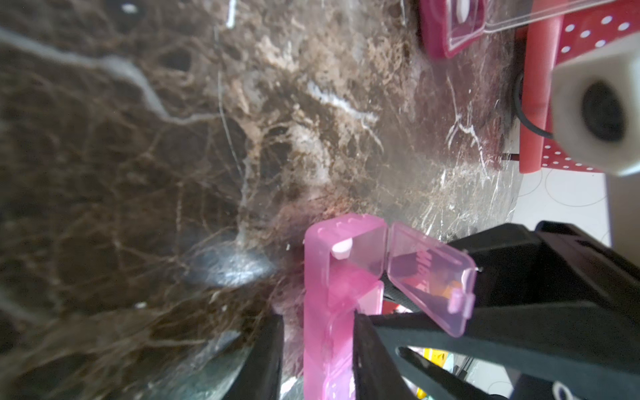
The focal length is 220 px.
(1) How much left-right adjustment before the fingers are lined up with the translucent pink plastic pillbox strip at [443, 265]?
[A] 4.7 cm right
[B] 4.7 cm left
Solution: A
